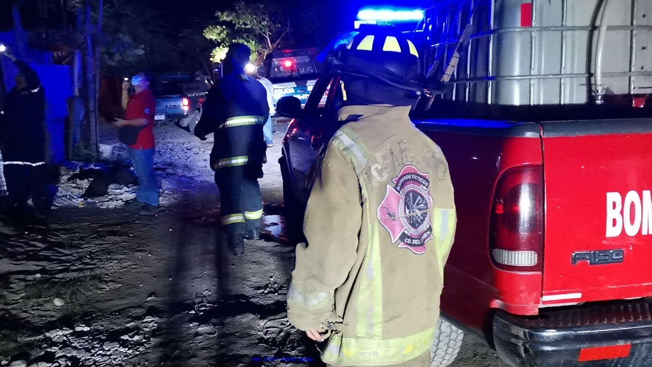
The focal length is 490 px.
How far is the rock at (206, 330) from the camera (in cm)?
331.8
